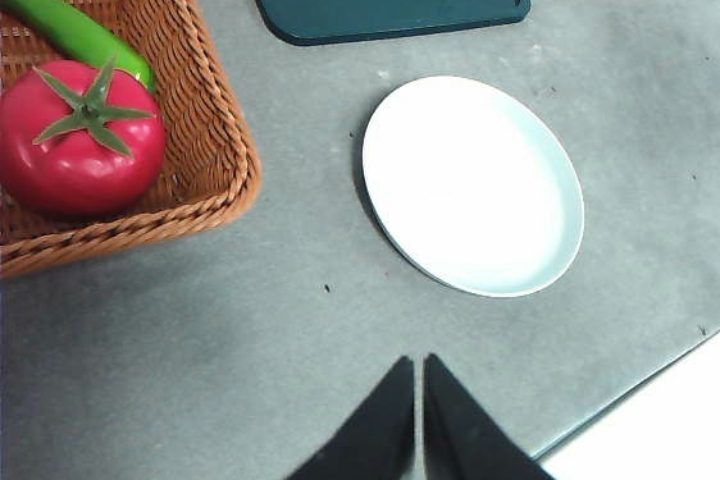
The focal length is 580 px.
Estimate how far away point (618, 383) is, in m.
0.434
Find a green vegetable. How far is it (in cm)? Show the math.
Position in the image: (77, 30)
Edges: (63, 51), (87, 15)
Size in the image = √((87 − 63)² + (51 − 15)²) = 43 px
Actual size ≈ 2.5 cm
Distance = focal length × actual size ÷ size in the image = 580 × 2.5 ÷ 43 = 33.7 cm
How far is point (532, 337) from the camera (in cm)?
42.1
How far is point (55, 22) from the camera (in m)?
0.332
